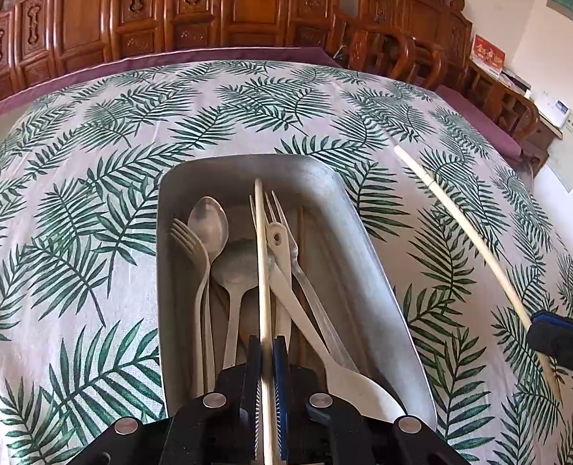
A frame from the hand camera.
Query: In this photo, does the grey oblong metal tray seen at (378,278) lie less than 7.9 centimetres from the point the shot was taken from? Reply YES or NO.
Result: NO
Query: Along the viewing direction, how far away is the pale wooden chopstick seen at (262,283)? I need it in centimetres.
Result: approx. 14.9 centimetres
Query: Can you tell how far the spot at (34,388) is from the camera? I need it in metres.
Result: approx. 0.113 metres
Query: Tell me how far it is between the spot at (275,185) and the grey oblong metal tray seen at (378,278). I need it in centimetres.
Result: approx. 10.8 centimetres
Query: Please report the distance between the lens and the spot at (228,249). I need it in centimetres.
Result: approx. 20.4 centimetres
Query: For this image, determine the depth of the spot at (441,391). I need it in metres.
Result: approx. 0.163 metres
